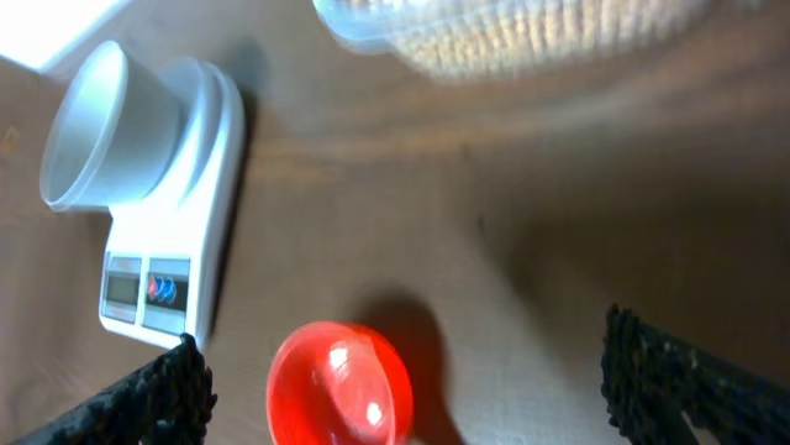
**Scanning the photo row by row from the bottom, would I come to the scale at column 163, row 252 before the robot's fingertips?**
no

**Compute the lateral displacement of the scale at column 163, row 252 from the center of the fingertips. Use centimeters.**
left: 16.8

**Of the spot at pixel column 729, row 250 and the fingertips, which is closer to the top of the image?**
the spot at pixel column 729, row 250

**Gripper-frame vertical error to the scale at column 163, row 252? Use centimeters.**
down: 7.1

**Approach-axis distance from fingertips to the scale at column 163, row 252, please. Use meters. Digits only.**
0.183

